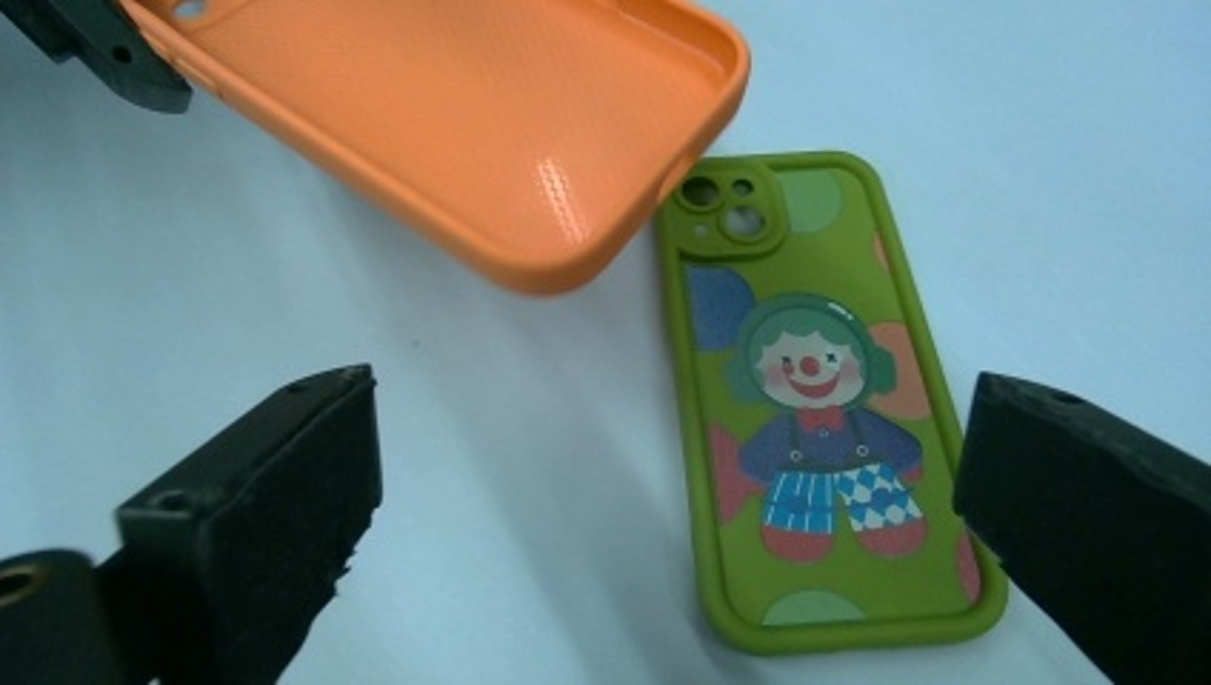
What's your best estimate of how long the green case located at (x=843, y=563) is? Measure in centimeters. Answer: About 14.7 centimeters.
